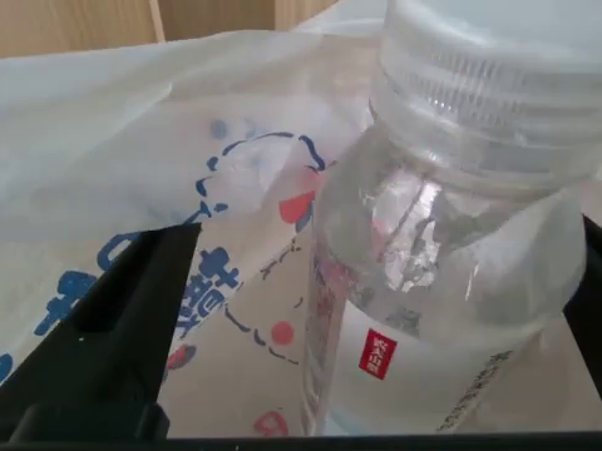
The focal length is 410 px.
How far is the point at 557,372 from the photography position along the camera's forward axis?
17.9 centimetres

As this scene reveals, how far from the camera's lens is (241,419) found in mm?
173

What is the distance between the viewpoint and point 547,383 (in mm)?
176

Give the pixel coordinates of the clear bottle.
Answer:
[465, 251]

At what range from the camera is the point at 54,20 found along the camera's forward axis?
32.0 cm

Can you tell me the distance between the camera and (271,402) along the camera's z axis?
0.177 meters

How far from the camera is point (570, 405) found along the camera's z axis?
17.0 cm

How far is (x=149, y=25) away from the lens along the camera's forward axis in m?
0.362
